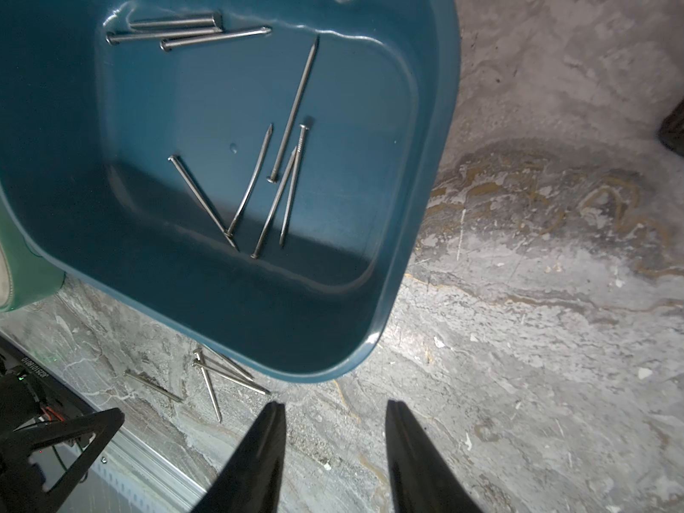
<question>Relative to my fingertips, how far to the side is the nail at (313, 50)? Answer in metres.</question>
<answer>Left: 0.020m.</answer>
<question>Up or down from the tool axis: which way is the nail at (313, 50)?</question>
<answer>Up.</answer>
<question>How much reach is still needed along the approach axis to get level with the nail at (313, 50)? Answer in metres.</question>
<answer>~0.145m.</answer>
